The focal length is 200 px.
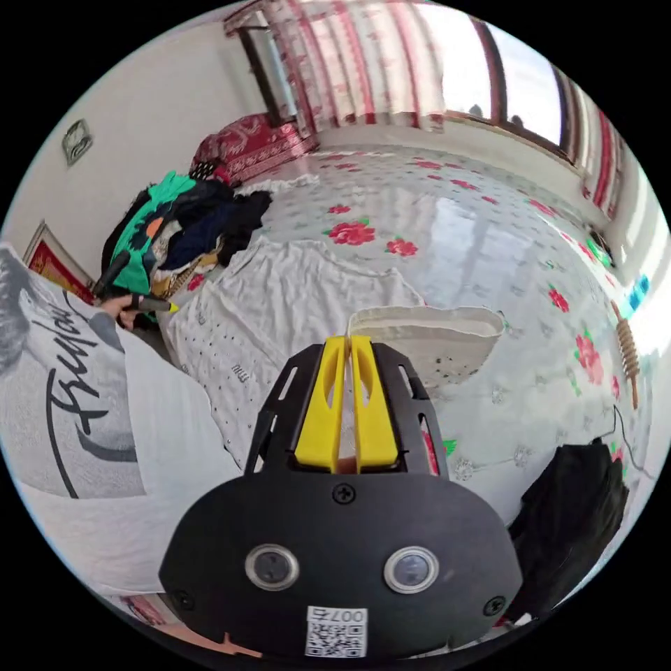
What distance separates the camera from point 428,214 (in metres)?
0.599

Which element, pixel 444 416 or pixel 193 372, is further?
pixel 193 372

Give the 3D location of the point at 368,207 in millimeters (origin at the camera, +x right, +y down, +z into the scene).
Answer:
(129, -534, 667)

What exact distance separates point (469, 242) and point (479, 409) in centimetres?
52.4

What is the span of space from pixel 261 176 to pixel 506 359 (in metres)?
2.184

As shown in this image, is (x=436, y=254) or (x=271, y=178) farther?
(x=271, y=178)

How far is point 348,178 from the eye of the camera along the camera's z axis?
2.963ft

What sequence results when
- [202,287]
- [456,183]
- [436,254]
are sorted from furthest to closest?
[456,183], [202,287], [436,254]

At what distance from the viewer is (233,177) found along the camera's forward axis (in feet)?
4.243

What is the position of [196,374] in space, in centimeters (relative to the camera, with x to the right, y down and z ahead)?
(-34.3, 7.8, 40.5)

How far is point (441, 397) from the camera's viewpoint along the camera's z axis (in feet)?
1.022

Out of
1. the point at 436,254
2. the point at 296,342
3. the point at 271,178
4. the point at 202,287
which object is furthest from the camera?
the point at 271,178

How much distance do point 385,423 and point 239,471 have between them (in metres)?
0.367

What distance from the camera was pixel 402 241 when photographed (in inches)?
20.91

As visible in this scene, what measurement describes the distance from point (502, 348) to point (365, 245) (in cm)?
45.3

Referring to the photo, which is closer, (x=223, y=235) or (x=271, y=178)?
(x=223, y=235)

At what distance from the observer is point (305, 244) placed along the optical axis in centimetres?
56.8

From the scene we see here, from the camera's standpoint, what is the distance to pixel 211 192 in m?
0.791

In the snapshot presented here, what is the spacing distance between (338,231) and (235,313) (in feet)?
1.390

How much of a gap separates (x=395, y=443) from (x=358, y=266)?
49.7 centimetres

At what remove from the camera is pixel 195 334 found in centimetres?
45.3

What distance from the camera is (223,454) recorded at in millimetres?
292

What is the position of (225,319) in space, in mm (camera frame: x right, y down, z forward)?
(-294, -61, 470)
